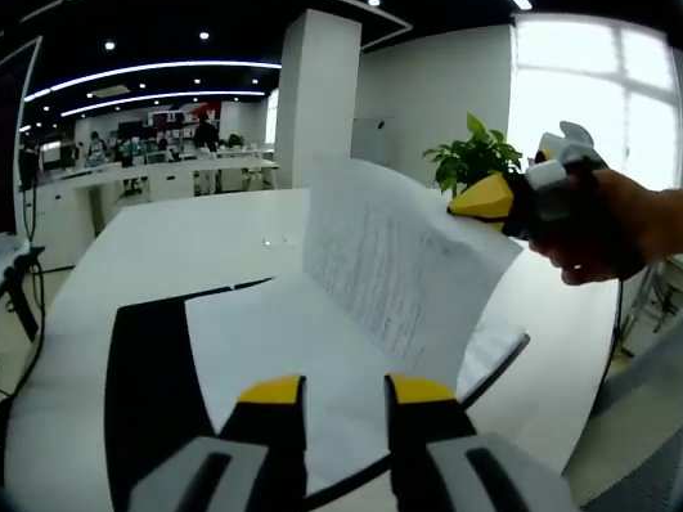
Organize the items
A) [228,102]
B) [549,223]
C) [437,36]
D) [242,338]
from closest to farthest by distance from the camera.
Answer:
[549,223]
[242,338]
[437,36]
[228,102]

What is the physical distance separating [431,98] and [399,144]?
74.3cm

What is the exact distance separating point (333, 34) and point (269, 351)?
3295mm

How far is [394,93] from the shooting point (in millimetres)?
3085

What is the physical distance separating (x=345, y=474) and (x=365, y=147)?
3741 millimetres

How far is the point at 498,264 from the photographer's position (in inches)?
5.98

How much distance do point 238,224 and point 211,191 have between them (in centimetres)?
421.9

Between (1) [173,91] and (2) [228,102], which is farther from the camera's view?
(2) [228,102]

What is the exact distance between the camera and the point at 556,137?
0.183 metres

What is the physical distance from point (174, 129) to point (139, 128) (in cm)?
90.1

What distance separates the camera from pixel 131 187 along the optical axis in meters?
4.013

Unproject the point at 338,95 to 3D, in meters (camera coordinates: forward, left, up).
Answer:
(2.673, 0.036, 1.802)

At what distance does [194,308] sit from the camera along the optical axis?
0.320 meters

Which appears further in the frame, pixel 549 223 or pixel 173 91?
pixel 173 91

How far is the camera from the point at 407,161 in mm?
3110

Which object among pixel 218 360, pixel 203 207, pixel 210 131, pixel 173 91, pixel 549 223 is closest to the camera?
pixel 549 223

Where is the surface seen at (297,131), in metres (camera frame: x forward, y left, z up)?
(2.621, 0.466, 1.307)

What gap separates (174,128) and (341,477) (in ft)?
17.524

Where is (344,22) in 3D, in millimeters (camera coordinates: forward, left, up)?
(2274, -15, 2707)

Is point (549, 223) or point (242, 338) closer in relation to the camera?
point (549, 223)

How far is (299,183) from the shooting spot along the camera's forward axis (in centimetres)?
286.4

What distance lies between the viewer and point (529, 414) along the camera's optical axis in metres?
0.188

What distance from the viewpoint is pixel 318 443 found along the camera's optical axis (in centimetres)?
17.3
